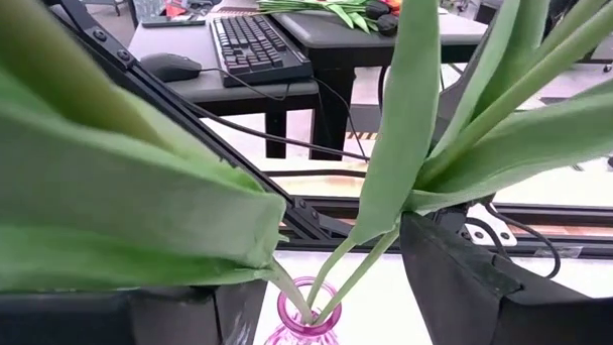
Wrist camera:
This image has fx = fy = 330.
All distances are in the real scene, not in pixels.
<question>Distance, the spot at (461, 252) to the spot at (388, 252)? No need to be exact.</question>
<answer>Approx. 30 centimetres</answer>
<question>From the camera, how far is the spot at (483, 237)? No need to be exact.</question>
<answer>Approx. 36 centimetres</answer>
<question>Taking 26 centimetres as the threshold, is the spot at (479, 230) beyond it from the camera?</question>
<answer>Yes</answer>
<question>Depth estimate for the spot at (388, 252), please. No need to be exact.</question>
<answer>Approx. 36 centimetres</answer>
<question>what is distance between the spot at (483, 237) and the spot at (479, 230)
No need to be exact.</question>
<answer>Approx. 1 centimetre</answer>
